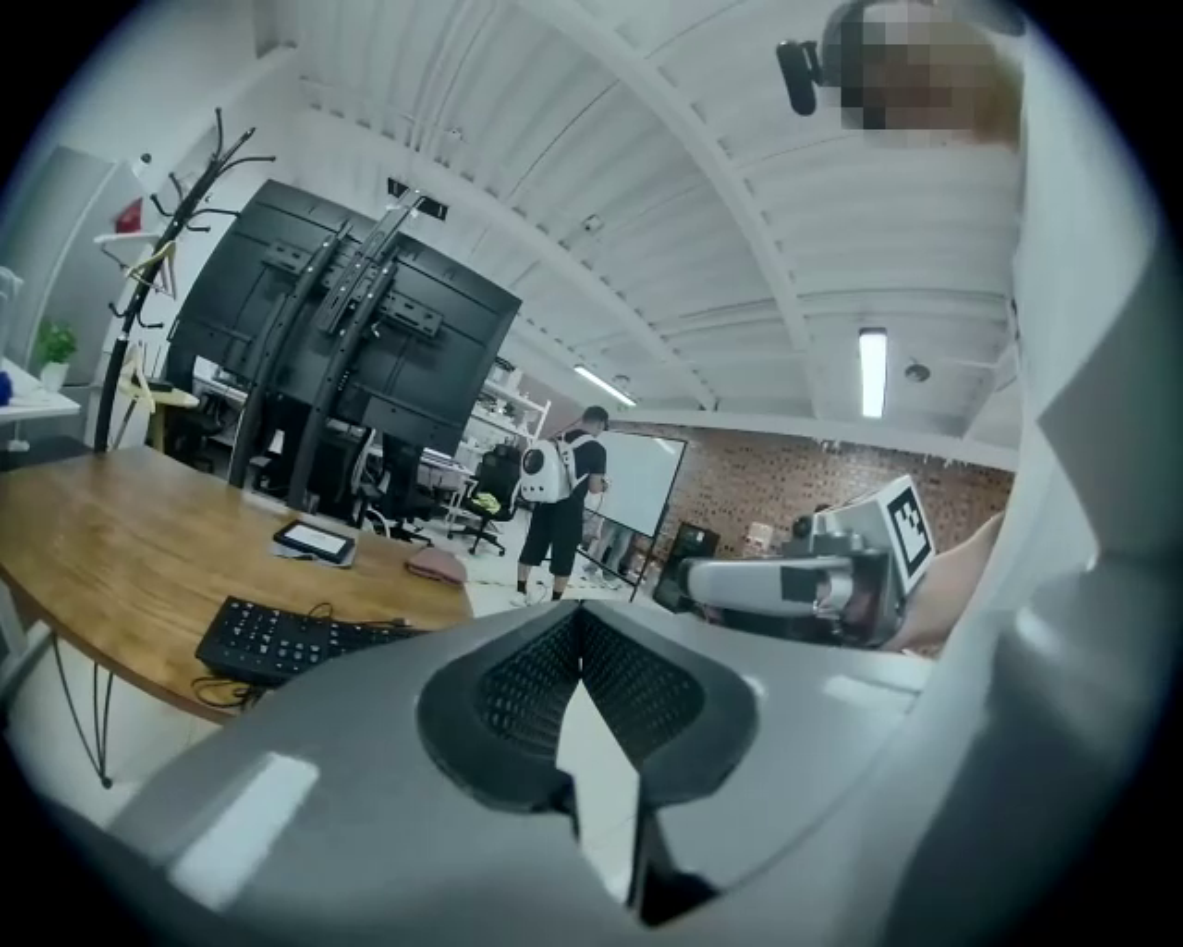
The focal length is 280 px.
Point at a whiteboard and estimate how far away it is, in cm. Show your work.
Position in the image: (642, 465)
Edges: (619, 522), (643, 436)
Span in pixels = √((643 − 619)² + (522 − 436)²) = 89 px
Real span ≈ 84.6 cm
Depth = focal length × real span / span in pixels = 280 × 84.6 / 89 = 266.2 cm
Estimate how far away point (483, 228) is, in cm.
193.2
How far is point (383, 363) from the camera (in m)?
0.766
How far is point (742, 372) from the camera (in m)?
2.856
